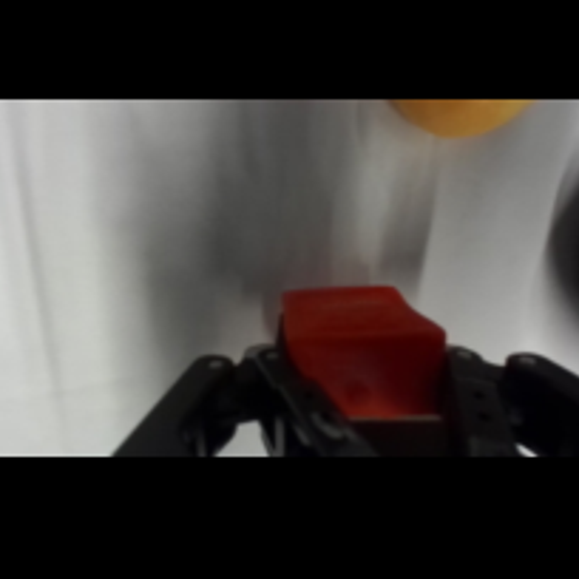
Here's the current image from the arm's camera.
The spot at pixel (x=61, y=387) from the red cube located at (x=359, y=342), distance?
17.6 centimeters
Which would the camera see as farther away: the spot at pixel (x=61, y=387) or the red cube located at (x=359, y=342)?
The spot at pixel (x=61, y=387)
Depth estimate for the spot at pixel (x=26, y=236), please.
16.5 centimeters
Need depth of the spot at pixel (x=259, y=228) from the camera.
17.6 centimeters
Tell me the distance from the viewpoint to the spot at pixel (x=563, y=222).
19.4 centimeters
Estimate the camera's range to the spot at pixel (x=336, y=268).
18.8 centimeters
